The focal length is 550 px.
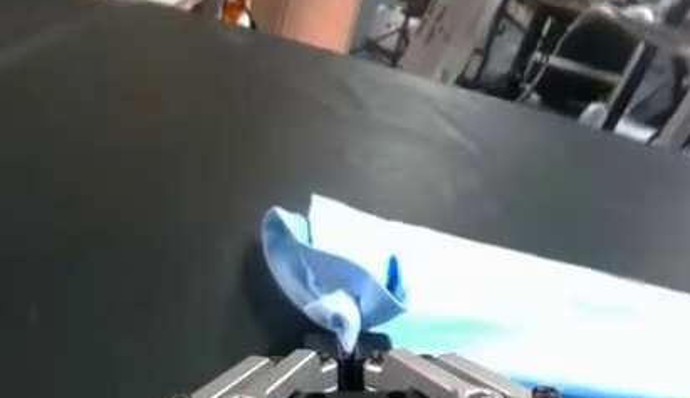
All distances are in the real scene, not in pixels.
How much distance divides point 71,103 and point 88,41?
4.64 inches

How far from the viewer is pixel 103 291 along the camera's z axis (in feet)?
0.732

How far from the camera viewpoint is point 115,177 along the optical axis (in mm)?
294

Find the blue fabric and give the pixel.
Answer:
(331, 286)

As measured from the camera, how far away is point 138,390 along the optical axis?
0.620 ft

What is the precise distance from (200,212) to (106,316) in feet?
0.284

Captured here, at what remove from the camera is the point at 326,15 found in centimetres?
157.8

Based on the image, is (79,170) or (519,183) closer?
(79,170)

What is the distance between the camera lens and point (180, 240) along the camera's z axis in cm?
26.3

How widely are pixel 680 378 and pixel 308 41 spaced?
1.566m

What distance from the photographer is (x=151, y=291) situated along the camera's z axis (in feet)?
0.756

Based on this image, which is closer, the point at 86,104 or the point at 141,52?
the point at 86,104

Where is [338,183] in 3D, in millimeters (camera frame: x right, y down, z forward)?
(-5, -9, 350)

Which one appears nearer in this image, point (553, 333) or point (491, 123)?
point (553, 333)

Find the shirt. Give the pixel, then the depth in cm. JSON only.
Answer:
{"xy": [623, 361], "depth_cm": 27.1}

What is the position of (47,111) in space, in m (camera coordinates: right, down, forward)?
(-0.184, -0.054, 0.333)

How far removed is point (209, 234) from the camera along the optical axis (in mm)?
273

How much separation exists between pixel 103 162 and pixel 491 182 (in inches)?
10.55

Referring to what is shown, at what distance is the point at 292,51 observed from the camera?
0.549 metres
